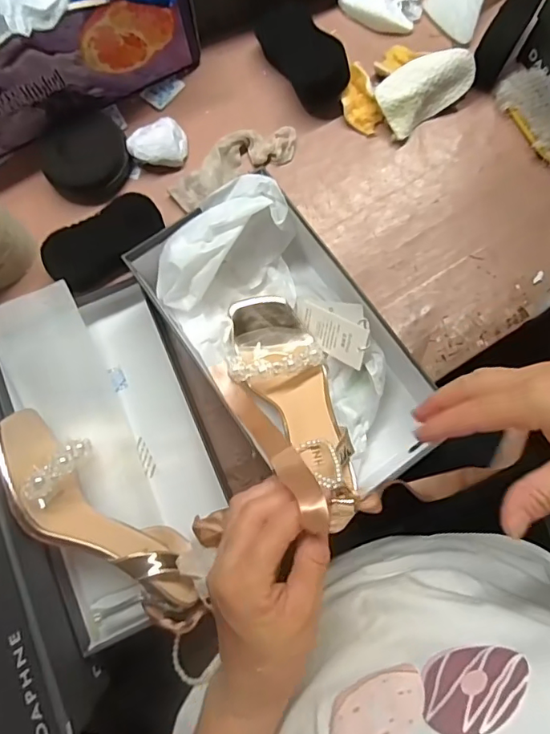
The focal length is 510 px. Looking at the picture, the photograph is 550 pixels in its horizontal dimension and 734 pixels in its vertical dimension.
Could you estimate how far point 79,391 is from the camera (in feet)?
1.692

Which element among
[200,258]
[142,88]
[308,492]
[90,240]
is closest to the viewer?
[308,492]

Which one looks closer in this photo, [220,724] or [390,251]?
[220,724]

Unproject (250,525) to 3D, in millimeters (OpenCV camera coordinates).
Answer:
(-14, 94, 318)

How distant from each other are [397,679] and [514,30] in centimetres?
62.5

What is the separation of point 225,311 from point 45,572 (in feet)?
0.905

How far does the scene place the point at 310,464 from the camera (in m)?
0.421

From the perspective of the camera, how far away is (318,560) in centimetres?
31.8

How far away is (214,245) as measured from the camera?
1.496ft

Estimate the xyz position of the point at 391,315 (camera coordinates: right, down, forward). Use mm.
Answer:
(123, -55, 524)

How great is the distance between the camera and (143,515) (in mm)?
502

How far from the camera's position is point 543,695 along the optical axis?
22.9 cm

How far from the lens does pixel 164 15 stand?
49.0cm

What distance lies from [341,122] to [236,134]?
0.123 metres

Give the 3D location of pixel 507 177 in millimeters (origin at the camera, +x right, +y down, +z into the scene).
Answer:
(265, -216, 548)

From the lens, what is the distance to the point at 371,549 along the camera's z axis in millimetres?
457

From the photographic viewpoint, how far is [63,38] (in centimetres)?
45.2

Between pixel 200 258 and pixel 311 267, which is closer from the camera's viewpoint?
pixel 200 258

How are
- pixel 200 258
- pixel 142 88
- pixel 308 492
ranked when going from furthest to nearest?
pixel 142 88, pixel 200 258, pixel 308 492

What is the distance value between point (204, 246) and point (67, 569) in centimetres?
31.8

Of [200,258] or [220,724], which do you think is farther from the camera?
[200,258]

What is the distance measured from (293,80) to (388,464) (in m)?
0.434

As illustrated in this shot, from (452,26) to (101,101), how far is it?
1.376 ft
